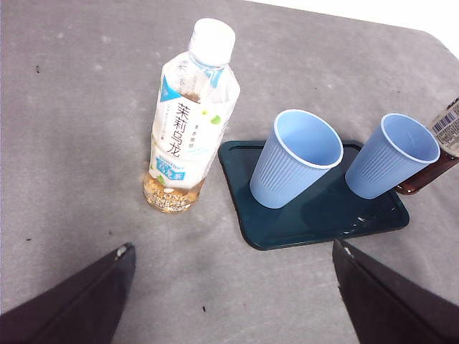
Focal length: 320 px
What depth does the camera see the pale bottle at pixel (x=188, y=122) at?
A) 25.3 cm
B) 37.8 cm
A
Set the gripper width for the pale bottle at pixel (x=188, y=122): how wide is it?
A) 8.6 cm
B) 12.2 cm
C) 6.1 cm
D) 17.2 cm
C
